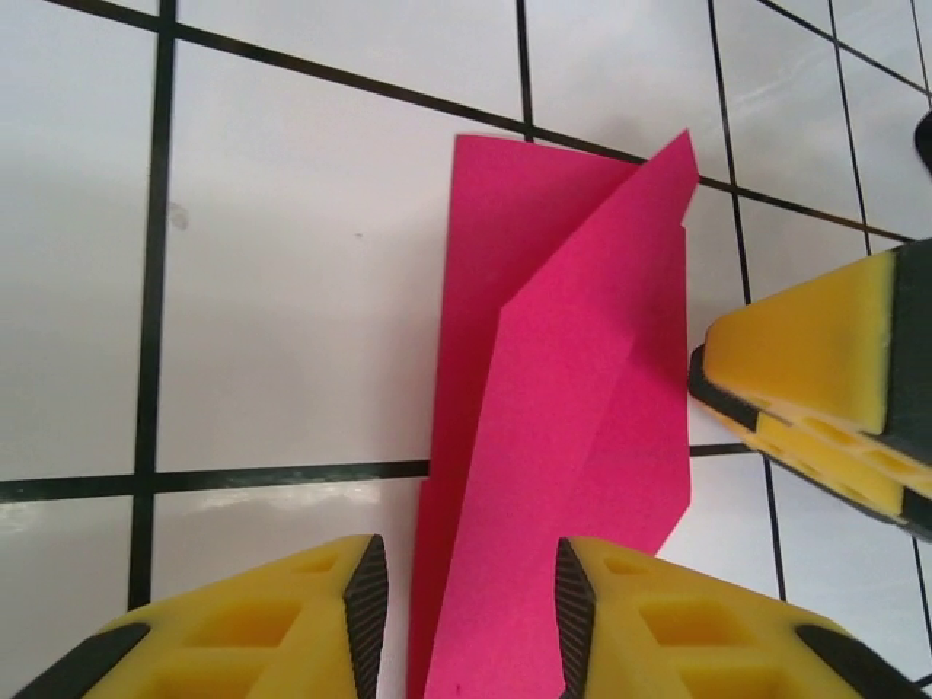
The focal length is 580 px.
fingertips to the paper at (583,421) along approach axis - 2.3in
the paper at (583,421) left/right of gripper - right
